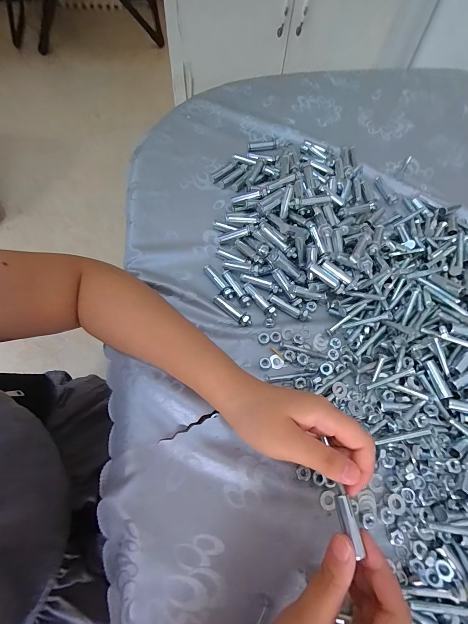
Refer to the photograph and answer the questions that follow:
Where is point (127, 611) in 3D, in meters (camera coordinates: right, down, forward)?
(-0.088, 0.249, 0.238)

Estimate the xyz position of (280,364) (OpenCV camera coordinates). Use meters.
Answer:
(0.052, 0.059, 0.325)

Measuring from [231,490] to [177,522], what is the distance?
5.5 centimetres

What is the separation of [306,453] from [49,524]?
293mm

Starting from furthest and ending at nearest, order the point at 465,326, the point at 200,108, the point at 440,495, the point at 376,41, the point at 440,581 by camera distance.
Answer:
the point at 376,41, the point at 200,108, the point at 465,326, the point at 440,495, the point at 440,581

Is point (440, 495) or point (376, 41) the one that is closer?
point (440, 495)

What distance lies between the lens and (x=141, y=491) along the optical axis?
0.889 ft

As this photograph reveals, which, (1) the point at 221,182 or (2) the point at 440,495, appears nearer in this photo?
(2) the point at 440,495

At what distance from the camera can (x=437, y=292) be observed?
323 millimetres

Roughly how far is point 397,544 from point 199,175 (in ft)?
1.645

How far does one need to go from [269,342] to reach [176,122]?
419 millimetres

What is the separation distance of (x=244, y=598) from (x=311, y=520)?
0.270 feet

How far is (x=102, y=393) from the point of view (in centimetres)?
48.0

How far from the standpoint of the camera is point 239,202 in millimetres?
401

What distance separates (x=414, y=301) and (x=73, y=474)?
1.617 feet

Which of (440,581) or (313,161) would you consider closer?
(440,581)

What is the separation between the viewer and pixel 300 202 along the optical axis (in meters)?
0.368

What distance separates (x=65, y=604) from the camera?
32.4 cm

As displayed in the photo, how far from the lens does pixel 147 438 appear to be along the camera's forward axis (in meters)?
0.289

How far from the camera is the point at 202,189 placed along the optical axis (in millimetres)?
438

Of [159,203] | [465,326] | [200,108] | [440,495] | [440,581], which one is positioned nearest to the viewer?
[440,581]

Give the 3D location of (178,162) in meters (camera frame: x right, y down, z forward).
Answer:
(-0.089, -0.240, 0.460)

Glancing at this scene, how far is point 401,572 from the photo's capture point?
9.89 inches
